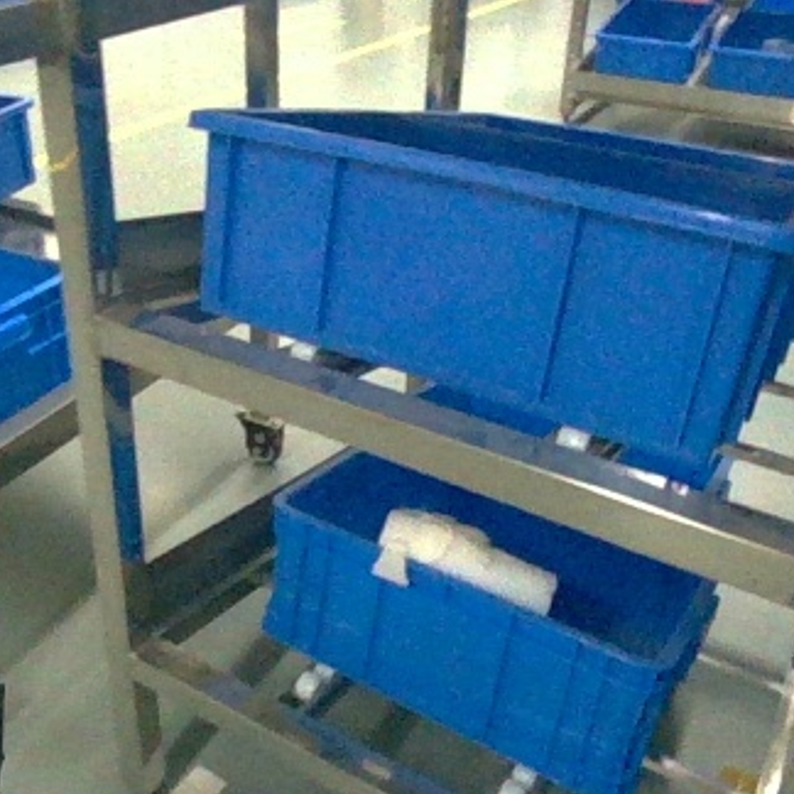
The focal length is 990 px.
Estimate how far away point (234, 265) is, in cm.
84.4
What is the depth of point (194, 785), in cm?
124.6
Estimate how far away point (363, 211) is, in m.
0.758
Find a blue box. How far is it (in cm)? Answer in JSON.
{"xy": [562, 689], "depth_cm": 91.0}
